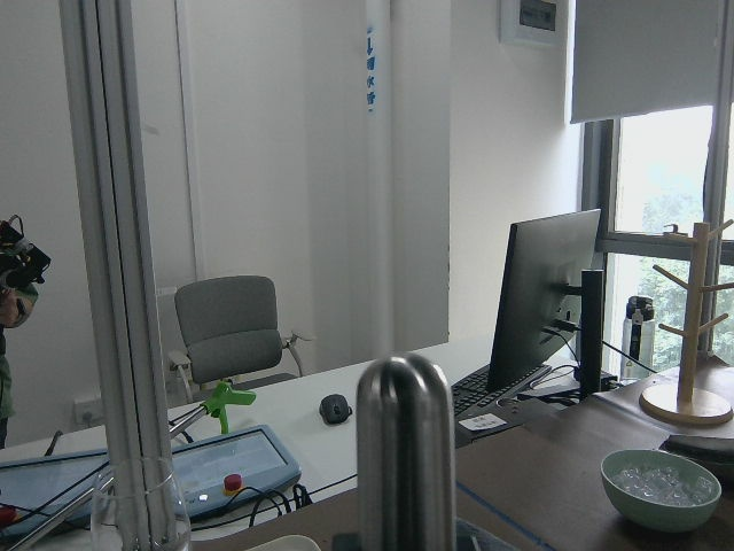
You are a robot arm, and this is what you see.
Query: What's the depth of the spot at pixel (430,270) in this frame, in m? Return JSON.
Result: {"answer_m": 2.533}
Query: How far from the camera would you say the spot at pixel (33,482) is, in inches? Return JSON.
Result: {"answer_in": 37.0}
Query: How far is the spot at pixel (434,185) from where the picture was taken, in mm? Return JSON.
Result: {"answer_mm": 2439}
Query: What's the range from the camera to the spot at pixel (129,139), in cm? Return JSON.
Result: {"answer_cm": 54.1}
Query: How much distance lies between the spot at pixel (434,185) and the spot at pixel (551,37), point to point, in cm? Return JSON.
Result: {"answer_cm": 95.6}
